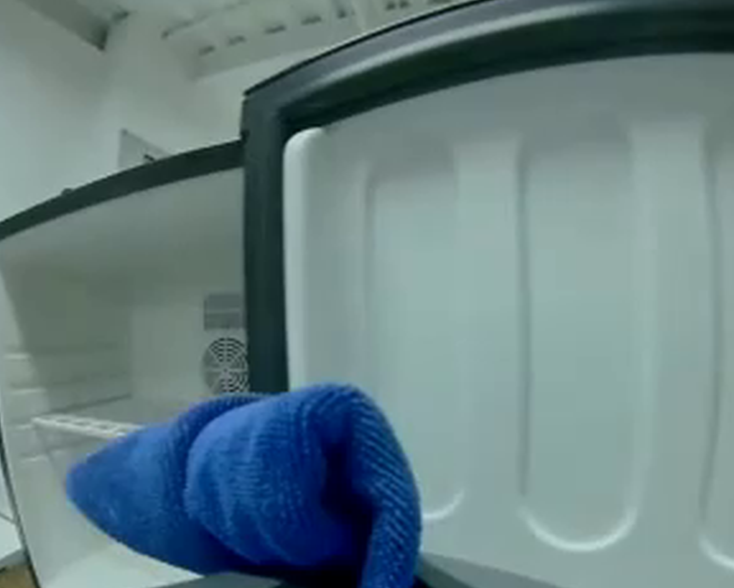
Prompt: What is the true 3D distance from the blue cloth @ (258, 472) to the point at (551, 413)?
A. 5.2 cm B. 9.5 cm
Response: B.

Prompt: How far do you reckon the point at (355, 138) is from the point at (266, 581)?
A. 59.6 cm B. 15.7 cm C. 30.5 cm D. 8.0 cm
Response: B.

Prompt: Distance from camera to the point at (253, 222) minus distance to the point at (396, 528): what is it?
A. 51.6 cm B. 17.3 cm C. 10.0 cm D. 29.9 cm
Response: C.

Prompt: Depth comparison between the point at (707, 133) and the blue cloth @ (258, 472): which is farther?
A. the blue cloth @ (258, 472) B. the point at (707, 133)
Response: B.

